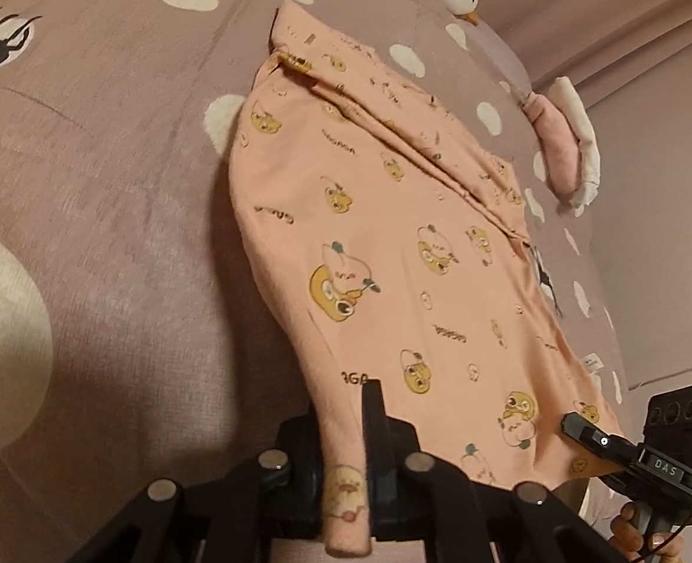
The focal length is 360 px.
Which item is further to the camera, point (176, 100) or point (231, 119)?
point (231, 119)

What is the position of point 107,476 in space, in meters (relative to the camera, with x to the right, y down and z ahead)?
(-0.074, 0.059, 0.082)

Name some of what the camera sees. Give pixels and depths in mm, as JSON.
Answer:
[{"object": "small peach garment", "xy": [390, 244], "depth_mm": 227}, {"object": "mauve spotted bedspread", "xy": [59, 161], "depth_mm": 112}]

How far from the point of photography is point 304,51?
27.0 centimetres

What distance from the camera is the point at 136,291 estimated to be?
0.118m

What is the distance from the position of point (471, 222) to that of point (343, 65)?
0.192m

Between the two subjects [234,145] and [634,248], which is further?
[634,248]

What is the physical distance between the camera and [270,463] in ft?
0.245

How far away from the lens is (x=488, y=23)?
1058 mm

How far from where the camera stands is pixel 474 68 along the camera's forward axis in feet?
1.791

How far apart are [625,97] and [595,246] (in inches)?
30.70

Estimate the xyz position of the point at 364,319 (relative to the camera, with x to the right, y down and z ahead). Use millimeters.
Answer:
(10, 19, 183)

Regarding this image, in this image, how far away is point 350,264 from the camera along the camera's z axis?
0.637 ft

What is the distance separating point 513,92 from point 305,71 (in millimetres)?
679

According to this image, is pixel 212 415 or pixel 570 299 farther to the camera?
pixel 570 299

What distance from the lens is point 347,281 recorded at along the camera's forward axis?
186 millimetres

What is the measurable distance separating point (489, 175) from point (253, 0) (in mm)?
344

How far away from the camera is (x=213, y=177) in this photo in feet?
0.536
